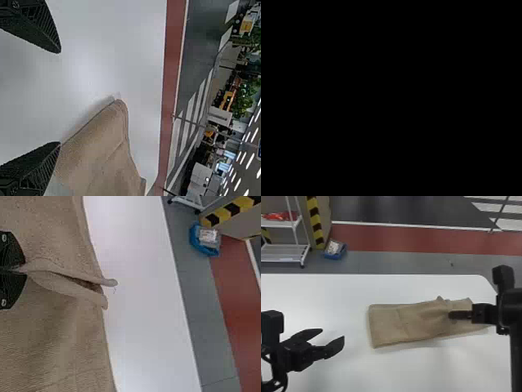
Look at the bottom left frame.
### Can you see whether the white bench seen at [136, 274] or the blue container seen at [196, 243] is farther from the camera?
the blue container

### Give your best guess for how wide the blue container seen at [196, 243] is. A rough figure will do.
~264 millimeters

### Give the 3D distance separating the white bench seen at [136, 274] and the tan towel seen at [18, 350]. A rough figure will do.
~230 millimeters

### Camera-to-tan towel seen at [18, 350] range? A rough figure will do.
~248 millimeters

